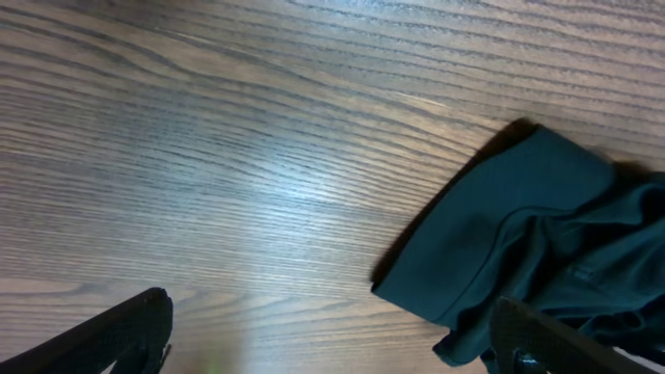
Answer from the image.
- For this image, determine the depth of the spot at (269, 354). Tell me briefly.
- It's 293 millimeters away.
- How far does the spot at (289, 178) sit from the spot at (175, 158)? Tell me briefly.
- Best guess: 60 millimeters.
- Who is nearer to the camera, the spot at (328, 23) or the spot at (289, 178)? Tell me briefly.
- Should be the spot at (328, 23).
- what depth is the spot at (175, 158) at
Tell me briefly.
- Around 172 millimeters.
